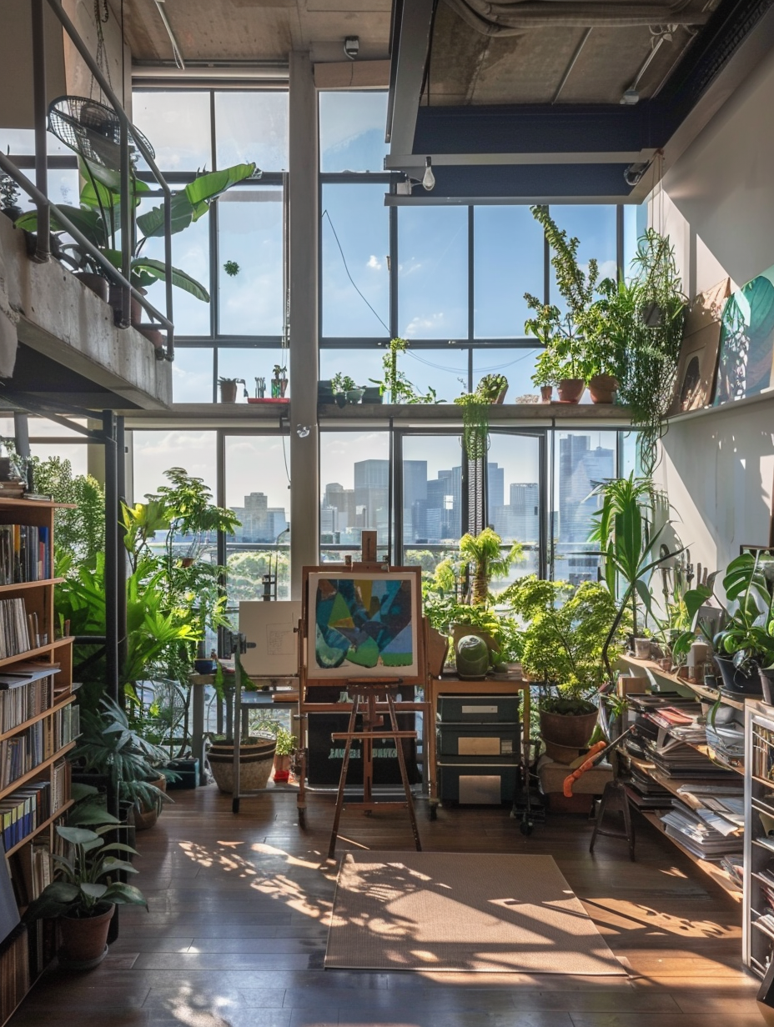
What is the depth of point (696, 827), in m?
3.525
